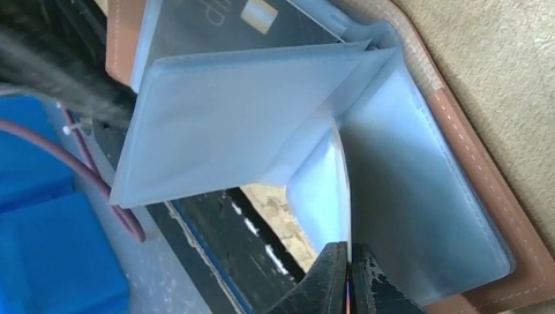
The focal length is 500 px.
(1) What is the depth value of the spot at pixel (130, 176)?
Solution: 146 mm.
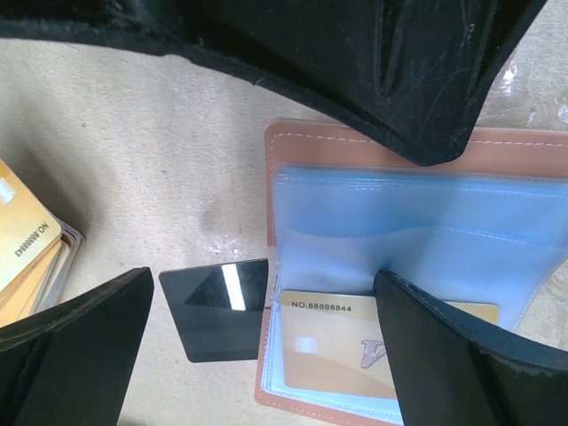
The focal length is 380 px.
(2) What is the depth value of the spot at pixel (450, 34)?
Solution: 73 mm.
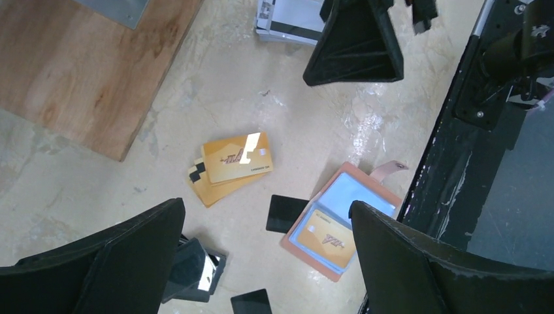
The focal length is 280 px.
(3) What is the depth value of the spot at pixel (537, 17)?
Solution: 317 mm.
